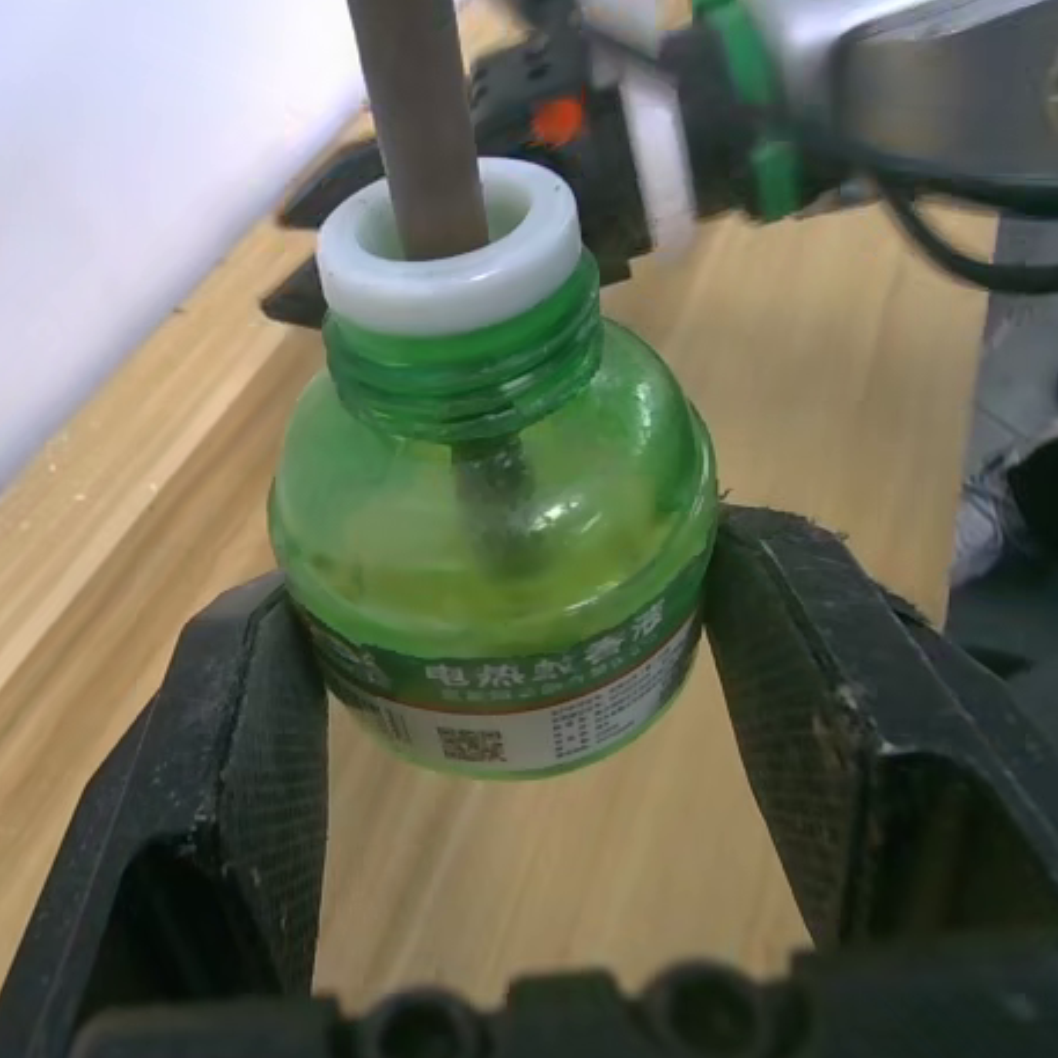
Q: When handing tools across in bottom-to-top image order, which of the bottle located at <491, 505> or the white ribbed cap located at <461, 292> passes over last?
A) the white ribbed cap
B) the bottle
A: A)
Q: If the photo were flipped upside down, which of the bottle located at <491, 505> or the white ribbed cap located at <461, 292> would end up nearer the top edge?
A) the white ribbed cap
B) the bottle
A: B)
